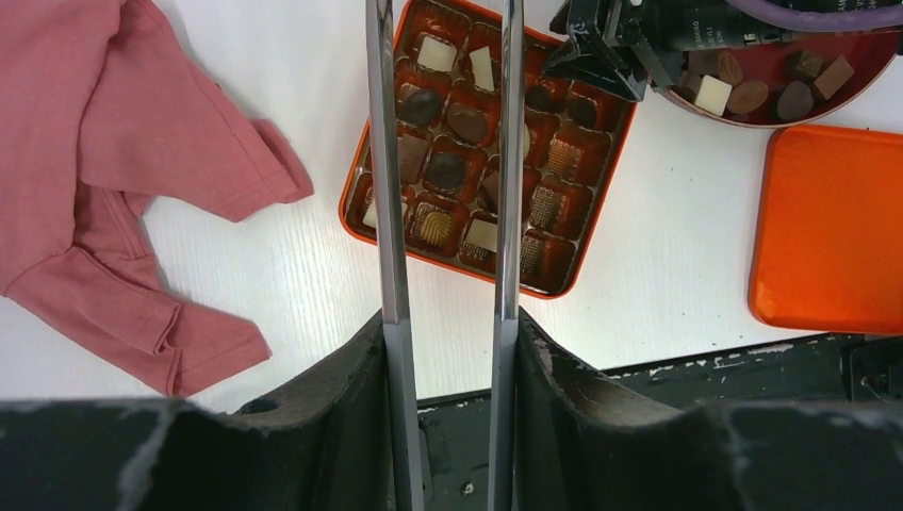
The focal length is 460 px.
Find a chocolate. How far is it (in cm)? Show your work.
Position in the image: (422, 106)
Opposite edges: (414, 125), (427, 90)
Span in the image = sqrt((427 - 414)**2 + (125 - 90)**2) = 37 px
Actual span ~ 2.8 cm
Distance = focal length * actual span / span in the image = 460 * 2.8 / 37 = 34.8 cm
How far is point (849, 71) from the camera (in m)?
0.403
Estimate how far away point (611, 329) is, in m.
0.415
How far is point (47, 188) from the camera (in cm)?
31.4
